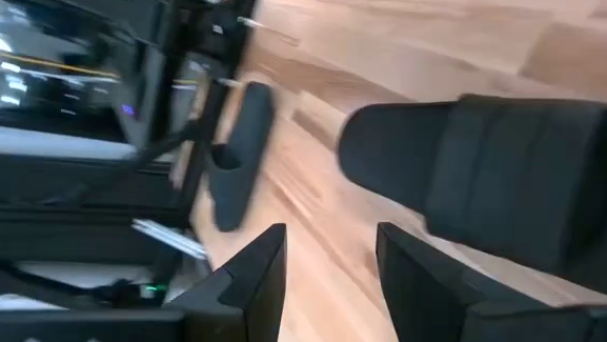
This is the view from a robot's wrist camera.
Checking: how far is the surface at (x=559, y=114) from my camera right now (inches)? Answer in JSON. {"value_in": 7.3}
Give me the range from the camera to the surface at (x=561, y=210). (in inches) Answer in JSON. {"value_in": 6.8}
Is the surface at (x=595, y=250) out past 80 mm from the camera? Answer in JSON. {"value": true}
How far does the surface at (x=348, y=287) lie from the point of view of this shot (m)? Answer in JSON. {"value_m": 0.352}
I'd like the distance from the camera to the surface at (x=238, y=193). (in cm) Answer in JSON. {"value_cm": 50.8}
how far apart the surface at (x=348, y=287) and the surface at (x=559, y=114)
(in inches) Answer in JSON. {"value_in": 9.6}
